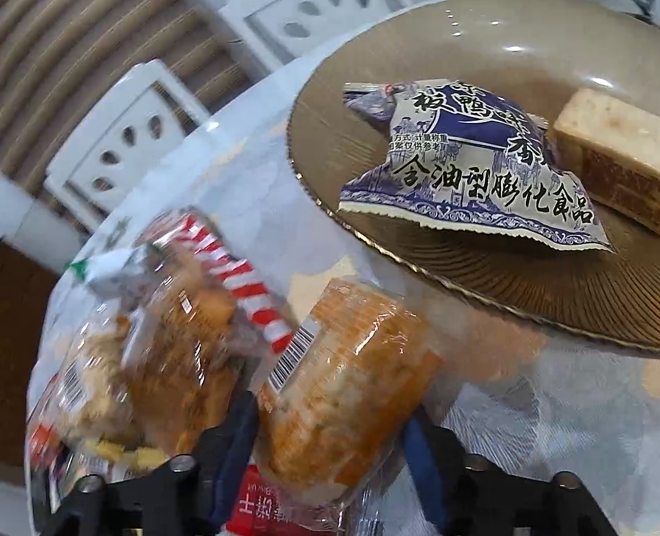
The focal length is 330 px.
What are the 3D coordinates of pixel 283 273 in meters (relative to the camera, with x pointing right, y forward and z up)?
(-0.028, 0.195, -0.003)

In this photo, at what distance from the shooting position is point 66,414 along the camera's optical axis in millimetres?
124

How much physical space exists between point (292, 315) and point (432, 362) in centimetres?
9.5

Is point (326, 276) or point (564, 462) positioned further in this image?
point (326, 276)

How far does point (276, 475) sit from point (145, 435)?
0.091 m

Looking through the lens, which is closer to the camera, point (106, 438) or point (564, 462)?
point (564, 462)

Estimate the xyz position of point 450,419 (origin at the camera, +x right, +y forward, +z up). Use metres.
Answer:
(0.049, 0.114, -0.059)

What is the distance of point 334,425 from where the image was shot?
0.091 m

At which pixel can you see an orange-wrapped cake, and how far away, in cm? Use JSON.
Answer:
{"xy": [346, 381], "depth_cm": 9.4}

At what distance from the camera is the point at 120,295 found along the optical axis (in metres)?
0.170

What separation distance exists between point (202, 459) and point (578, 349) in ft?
0.468

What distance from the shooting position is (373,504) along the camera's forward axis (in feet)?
0.352

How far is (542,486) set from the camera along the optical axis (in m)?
0.057

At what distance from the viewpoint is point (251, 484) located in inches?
4.53

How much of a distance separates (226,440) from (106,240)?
50.2cm

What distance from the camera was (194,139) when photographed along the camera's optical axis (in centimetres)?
45.5

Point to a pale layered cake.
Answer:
(627,164)

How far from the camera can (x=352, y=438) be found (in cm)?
9.1

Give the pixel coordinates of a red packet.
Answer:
(288, 519)

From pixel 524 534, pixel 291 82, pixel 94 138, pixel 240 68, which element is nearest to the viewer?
pixel 524 534

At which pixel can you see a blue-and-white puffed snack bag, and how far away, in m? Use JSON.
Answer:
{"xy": [468, 174], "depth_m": 0.112}

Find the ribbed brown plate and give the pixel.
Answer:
[638, 323]
